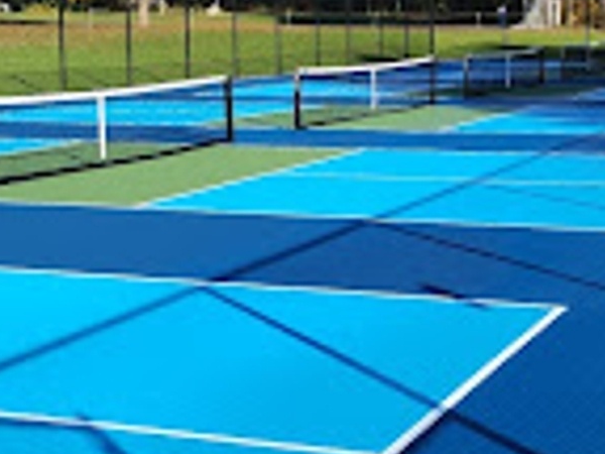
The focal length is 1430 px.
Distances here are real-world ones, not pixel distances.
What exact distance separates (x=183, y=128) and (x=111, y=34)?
2424 cm

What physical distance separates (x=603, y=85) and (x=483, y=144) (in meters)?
14.8

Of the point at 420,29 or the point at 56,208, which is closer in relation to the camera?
the point at 56,208

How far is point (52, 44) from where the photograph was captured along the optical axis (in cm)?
4672

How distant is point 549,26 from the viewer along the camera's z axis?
6396cm

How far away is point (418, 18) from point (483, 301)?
169 ft

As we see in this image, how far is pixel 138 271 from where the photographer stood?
11.1 m

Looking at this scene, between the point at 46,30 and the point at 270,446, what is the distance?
141 ft

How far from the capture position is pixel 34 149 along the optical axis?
20966 mm

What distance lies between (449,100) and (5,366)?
2307 cm

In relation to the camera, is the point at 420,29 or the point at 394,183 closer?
the point at 394,183

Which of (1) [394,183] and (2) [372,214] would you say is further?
(1) [394,183]

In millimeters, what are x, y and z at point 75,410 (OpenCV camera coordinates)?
(-1158, 932, 7279)

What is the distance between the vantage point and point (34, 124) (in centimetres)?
2561

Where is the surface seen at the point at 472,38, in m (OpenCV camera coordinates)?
(6.69, -7.40, 56.28)

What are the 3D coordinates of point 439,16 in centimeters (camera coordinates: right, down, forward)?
(557, -857, 5827)

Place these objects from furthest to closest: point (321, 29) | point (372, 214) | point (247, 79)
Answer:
point (321, 29) > point (247, 79) > point (372, 214)

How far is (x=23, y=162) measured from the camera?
18985 millimetres

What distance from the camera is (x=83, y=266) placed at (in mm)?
11334

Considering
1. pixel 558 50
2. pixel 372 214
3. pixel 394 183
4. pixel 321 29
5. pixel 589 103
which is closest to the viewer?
pixel 372 214

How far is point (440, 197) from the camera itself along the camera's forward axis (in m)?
15.5

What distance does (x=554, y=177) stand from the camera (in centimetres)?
1736

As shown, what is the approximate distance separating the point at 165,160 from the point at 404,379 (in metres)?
11.7
